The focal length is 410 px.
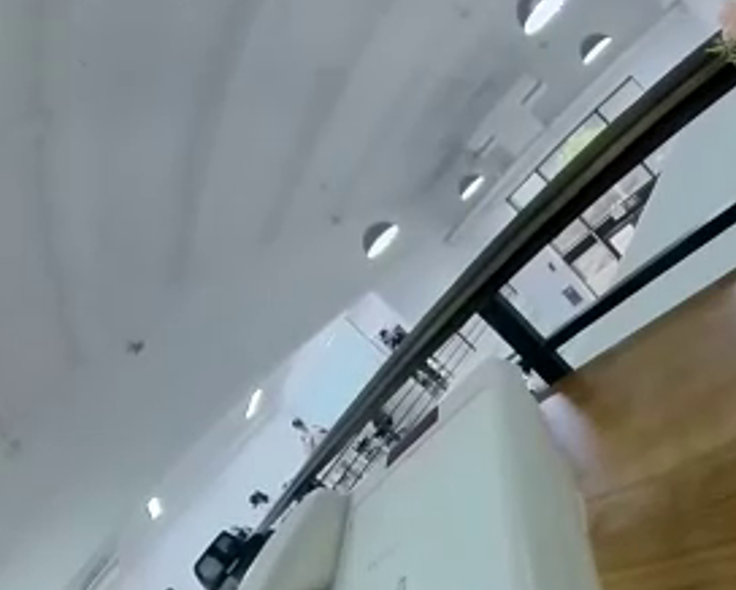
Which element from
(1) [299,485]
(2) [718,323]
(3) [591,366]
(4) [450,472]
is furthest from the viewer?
(1) [299,485]

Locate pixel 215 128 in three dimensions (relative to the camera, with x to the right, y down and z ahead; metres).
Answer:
(-1.245, -1.355, 3.521)

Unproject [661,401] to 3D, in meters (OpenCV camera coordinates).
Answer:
(0.316, 0.100, 0.359)

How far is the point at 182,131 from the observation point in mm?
3348

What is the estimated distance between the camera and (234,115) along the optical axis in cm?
354.5

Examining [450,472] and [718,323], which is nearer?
[450,472]

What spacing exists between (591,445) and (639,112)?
0.483 m

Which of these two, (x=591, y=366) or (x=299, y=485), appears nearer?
(x=591, y=366)

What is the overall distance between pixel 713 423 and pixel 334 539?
1.097ft

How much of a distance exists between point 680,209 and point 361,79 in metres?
3.190

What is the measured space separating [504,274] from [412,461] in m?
0.668

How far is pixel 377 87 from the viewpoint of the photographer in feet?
13.495

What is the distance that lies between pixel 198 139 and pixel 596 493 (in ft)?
12.525

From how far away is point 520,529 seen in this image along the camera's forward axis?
0.292ft

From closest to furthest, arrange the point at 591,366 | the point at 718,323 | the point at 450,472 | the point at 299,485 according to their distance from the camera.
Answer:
the point at 450,472, the point at 718,323, the point at 591,366, the point at 299,485

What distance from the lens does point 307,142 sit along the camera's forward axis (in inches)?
164.00

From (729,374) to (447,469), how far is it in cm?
35.8

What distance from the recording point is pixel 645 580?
0.628 feet

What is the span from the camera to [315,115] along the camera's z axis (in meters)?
4.007

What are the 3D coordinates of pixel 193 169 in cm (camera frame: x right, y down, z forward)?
(-143.8, -106.3, 360.9)

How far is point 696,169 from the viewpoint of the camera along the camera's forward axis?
1.461m

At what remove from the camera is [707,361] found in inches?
13.37
